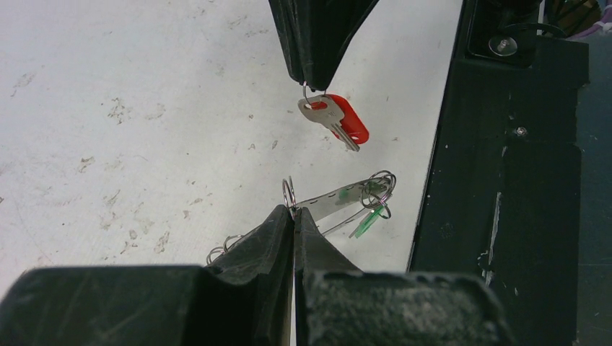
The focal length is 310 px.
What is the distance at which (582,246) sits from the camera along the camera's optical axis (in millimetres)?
273

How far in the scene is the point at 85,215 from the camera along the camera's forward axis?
1.037 feet

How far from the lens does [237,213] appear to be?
0.306 meters

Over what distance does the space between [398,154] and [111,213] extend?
0.978ft

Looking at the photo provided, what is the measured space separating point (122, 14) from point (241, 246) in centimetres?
46.3

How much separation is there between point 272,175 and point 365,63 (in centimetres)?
17.1

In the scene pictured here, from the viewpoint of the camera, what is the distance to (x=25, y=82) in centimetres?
38.6

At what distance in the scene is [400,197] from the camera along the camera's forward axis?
11.85 inches

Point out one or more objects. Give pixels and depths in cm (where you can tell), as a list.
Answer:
- green tag [368,221]: 28.8 cm
- red-tagged key [329,114]
- black base plate [504,180]: 29.9 cm
- keyring [366,192]

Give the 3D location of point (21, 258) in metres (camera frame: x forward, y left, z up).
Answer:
(0.304, 0.279, -0.081)

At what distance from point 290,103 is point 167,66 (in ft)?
0.536

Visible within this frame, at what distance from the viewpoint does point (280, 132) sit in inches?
13.18

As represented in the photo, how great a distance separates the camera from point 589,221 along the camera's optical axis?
280 mm

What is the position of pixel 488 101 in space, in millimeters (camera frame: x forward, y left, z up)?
(331, -197, 81)

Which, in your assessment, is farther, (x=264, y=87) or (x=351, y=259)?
(x=264, y=87)

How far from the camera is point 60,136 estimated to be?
1.159 feet

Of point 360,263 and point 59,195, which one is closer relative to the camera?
point 360,263
